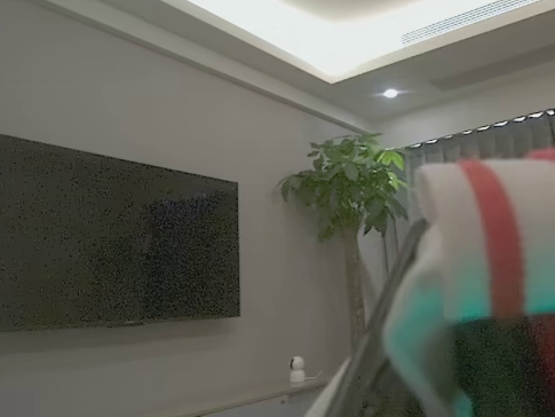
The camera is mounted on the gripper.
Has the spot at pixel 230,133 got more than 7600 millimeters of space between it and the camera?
No

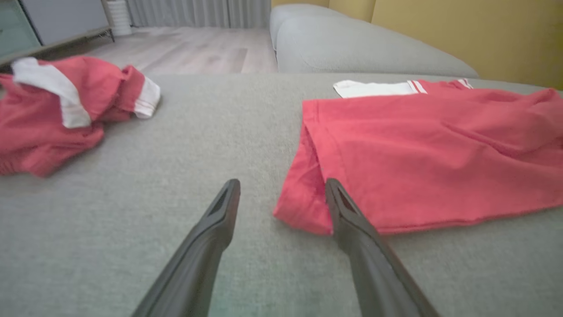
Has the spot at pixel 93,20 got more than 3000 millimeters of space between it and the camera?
No

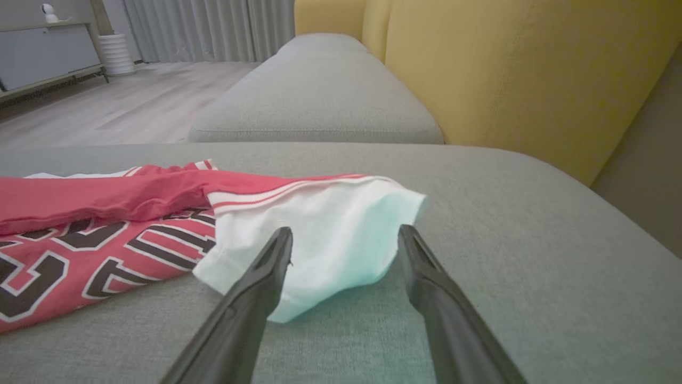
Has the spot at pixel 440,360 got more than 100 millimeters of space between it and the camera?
No

